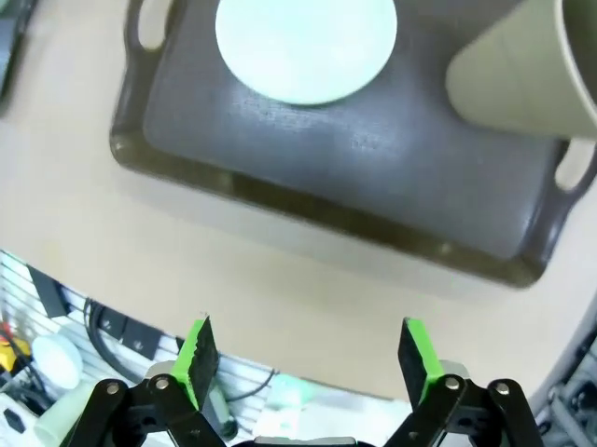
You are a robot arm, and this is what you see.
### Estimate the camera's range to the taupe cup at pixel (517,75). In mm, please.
123

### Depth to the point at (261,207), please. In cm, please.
24.8

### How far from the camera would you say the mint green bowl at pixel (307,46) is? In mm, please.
190

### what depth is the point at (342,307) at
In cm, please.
29.1

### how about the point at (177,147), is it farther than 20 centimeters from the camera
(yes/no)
yes

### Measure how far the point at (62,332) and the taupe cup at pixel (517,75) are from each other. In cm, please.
71.0

